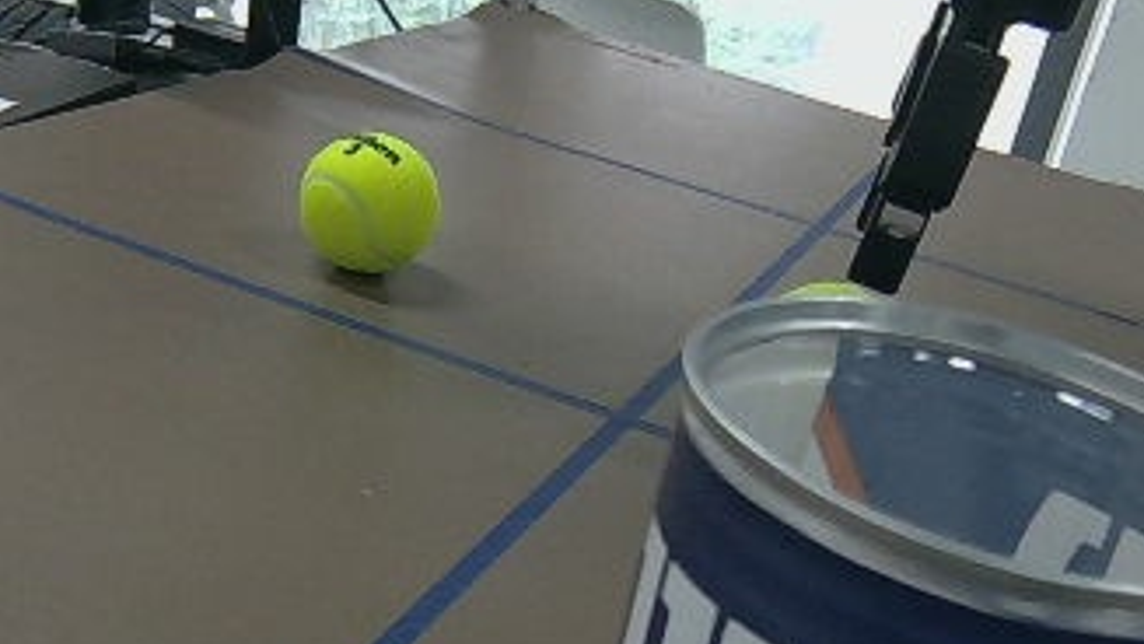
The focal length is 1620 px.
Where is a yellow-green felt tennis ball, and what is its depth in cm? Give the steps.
Pixel: (365, 190)
Edge pixels: (302, 203), (439, 203)
Span in pixels = 439 - 302 = 137 px
Real span ≈ 6.5 cm
Distance = focal length * real span / span in pixels = 1620 * 6.5 / 137 = 76.9 cm
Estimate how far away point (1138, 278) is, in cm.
110.9
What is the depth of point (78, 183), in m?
0.826
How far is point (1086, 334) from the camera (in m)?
0.968
